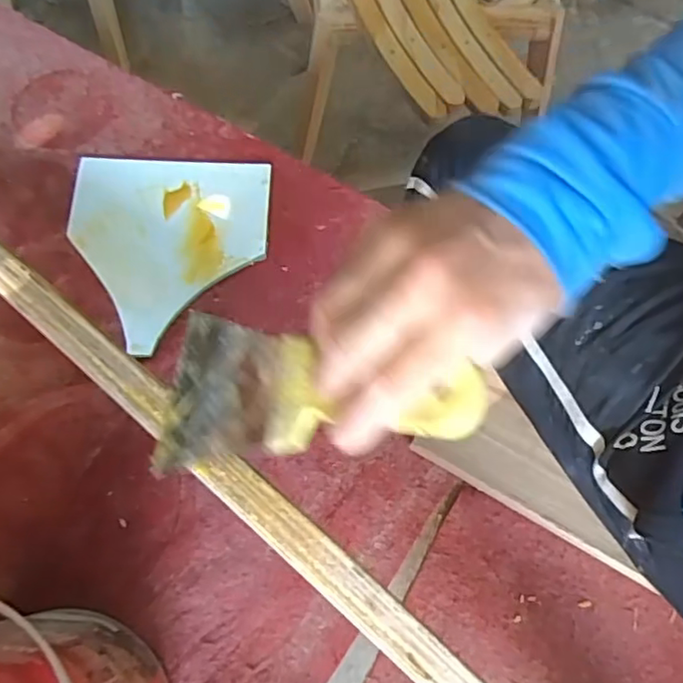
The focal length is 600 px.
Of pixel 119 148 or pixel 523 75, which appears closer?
pixel 119 148

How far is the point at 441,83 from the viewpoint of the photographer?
1.005 m

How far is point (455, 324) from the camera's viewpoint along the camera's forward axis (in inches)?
9.50

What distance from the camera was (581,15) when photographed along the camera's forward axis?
5.502ft

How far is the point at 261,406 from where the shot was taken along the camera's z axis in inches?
13.06

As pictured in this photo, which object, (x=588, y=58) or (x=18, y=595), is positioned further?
(x=588, y=58)

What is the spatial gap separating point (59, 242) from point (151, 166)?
0.373ft

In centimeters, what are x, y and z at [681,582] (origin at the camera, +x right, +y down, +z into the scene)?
(19.8, 14.1, 35.1)

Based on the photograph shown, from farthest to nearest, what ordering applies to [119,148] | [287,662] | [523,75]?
[523,75]
[119,148]
[287,662]

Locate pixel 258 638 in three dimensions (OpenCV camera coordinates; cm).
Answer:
(-6.3, 22.5, 45.7)

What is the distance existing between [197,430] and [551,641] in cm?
32.1

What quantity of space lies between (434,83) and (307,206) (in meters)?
0.549

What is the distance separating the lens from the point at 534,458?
485 millimetres

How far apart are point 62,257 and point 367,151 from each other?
3.396 ft

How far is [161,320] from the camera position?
536mm

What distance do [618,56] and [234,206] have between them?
1.488m

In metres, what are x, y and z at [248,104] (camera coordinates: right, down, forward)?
(-0.235, -0.596, 1.513)

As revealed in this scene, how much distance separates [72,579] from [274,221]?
0.350 meters

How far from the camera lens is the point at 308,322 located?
54.8cm

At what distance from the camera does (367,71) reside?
146.8 cm

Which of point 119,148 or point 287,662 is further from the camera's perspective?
point 119,148

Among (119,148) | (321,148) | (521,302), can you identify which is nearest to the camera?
(521,302)

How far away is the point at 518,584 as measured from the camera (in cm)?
47.3
